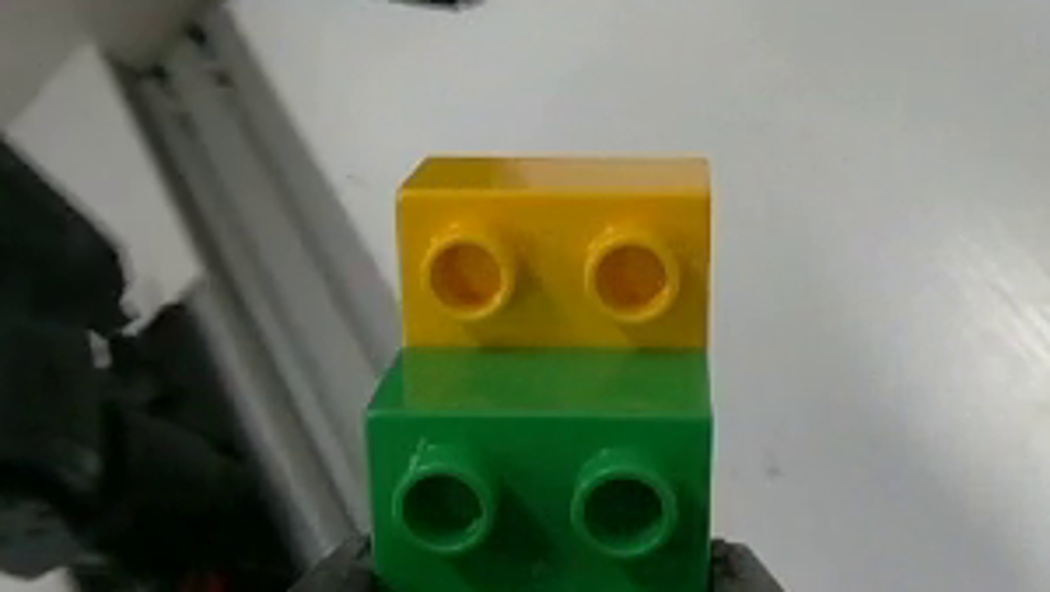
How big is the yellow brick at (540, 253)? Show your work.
Real size ≈ 3.1 cm
Edges: (400, 253), (708, 253)
Size in the image = 708 - 400 = 308 px
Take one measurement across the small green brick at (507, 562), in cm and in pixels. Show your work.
Real size ≈ 3.0 cm
Edges: (376, 562), (705, 562)
Size in the image = 705 - 376 = 329 px
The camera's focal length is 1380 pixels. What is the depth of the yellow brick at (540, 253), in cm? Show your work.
Distance from the camera = focal length × real size / size in the image = 1380 × 3.1 / 308 = 13.9 cm
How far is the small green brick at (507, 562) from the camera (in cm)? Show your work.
Distance from the camera = focal length × real size / size in the image = 1380 × 3.0 / 329 = 12.6 cm
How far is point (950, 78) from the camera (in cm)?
44.7
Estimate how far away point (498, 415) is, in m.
0.124
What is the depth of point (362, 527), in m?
0.531
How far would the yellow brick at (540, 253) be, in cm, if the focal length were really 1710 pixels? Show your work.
Distance from the camera = focal length × real size / size in the image = 1710 × 3.1 / 308 = 17.2 cm
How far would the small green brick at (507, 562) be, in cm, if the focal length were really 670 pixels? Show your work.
Distance from the camera = focal length × real size / size in the image = 670 × 3.0 / 329 = 6.1 cm
